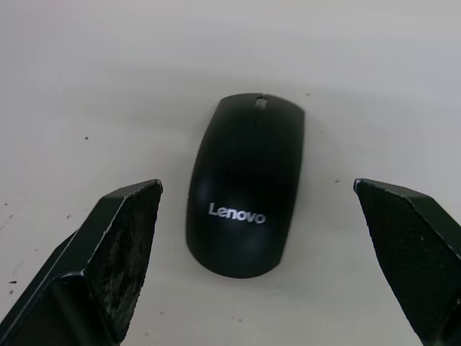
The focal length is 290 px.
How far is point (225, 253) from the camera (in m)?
0.127
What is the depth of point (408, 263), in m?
0.071
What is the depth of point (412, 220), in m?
0.069
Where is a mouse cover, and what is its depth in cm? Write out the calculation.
Location: (246, 194)
Opposite edges: (191, 175), (296, 194)
Size in pixels = sqrt((296 - 191)**2 + (194 - 175)**2) = 107 px
Actual size ~ 5.3 cm
Depth = focal length * actual size / size in pixels = 290 * 5.3 / 107 = 14.4 cm
